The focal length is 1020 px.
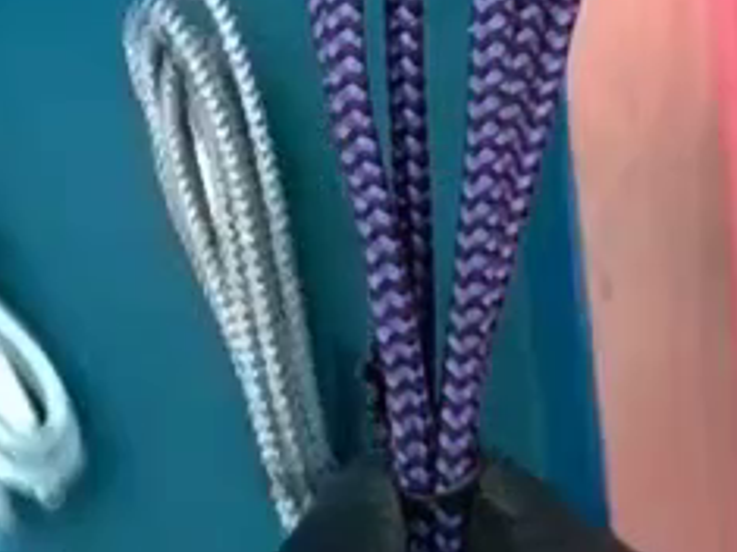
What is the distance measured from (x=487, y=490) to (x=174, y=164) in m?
0.102

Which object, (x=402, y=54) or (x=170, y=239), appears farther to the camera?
(x=170, y=239)

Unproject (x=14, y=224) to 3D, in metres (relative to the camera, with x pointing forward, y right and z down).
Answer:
(0.193, -0.068, -0.010)

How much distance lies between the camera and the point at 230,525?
173mm

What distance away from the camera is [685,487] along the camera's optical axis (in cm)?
16.0

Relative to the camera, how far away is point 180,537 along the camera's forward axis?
175mm

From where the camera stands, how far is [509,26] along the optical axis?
0.091 m

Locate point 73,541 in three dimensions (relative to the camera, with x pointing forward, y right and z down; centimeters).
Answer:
(17.9, -5.3, 4.8)

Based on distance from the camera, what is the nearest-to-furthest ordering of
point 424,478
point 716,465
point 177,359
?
point 424,478, point 716,465, point 177,359

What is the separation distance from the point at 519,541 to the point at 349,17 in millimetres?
49

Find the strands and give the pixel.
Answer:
(418, 421)

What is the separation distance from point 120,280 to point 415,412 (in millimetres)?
106

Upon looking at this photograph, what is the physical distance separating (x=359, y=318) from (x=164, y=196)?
41 mm

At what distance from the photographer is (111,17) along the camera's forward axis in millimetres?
197

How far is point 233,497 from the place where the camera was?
0.174 metres

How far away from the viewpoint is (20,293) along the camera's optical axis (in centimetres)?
19.0

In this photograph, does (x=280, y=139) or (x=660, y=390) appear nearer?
(x=660, y=390)

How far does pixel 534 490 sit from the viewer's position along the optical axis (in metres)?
0.093
